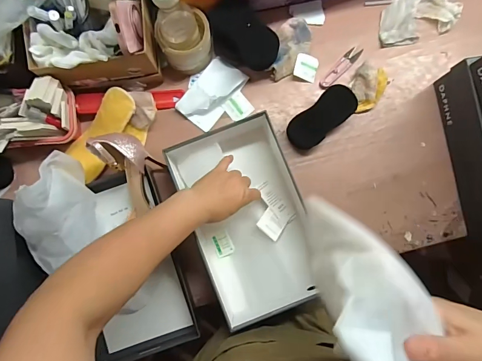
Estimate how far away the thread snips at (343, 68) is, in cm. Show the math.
Edge pixels: (362, 48), (321, 89)
Actual size ≈ 10.5 cm
Size in pixels = √((362 - 321)² + (89 - 48)²) = 58 px
Focal length ≈ 340 px
Depth = focal length · actual size / size in pixels = 340 · 10.5 / 58 = 61.6 cm
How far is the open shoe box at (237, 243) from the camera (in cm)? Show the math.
Edge pixels: (215, 130), (283, 311)
Actual size ≈ 32.7 cm
Size in pixels = √((283 - 215)² + (311 - 130)²) = 193 px
Depth = focal length · actual size / size in pixels = 340 · 32.7 / 193 = 57.6 cm
